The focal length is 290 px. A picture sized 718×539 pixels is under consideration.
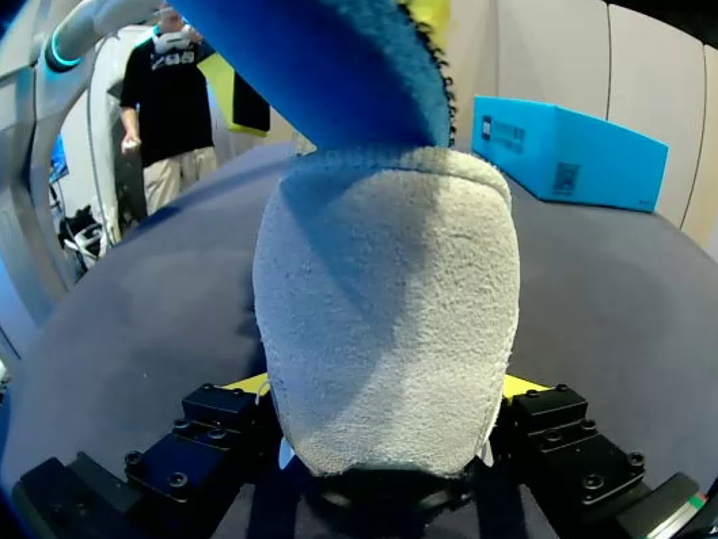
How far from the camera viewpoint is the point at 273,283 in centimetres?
6.4

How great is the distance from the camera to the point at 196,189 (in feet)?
1.65

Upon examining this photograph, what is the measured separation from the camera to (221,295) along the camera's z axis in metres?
0.21

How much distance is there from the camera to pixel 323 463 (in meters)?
0.07

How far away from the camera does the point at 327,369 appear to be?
62 millimetres

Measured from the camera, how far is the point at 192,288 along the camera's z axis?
0.22m

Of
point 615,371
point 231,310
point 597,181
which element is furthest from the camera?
point 597,181

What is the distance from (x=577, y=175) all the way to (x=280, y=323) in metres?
0.44

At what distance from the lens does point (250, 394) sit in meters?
0.08

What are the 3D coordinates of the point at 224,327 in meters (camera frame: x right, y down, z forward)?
(-0.095, 0.040, 0.182)

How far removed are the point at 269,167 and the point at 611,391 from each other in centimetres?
63.8

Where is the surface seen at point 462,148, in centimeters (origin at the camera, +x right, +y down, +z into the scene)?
(25.2, -30.3, 63.5)

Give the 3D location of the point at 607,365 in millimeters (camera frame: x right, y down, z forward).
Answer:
(153, 62, 121)

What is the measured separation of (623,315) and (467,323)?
0.669 feet

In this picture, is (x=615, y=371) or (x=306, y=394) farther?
(x=615, y=371)

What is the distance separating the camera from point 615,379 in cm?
11.1

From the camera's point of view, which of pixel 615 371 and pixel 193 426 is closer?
pixel 193 426

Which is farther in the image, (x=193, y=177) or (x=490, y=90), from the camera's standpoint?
(x=490, y=90)

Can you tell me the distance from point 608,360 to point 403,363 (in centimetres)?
16.5

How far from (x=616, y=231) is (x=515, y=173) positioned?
203mm

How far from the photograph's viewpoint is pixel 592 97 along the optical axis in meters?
1.12

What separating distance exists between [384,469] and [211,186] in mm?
573

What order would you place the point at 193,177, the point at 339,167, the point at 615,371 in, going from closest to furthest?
the point at 339,167
the point at 615,371
the point at 193,177
